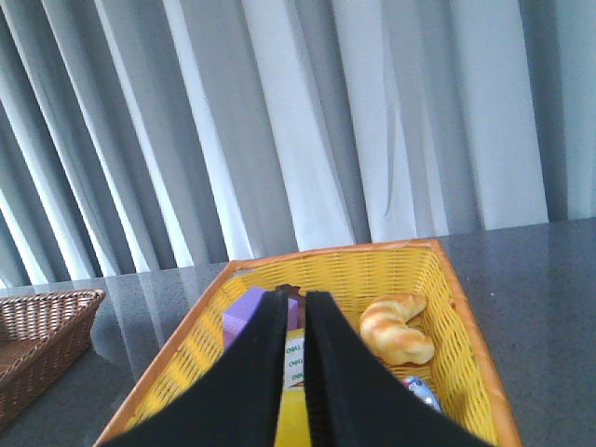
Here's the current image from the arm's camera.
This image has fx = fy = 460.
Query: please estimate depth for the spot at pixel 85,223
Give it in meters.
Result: approx. 0.868m
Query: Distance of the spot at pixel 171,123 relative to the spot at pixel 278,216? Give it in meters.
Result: approx. 0.249m
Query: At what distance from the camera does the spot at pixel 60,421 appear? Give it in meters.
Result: approx. 0.485m
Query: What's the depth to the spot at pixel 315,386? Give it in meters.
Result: approx. 0.094m
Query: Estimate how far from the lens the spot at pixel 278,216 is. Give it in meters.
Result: approx. 0.816m
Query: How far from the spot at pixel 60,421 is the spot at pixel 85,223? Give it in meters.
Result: approx. 0.455m
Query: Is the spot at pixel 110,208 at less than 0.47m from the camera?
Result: no
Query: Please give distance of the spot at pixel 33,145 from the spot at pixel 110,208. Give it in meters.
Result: approx. 0.170m
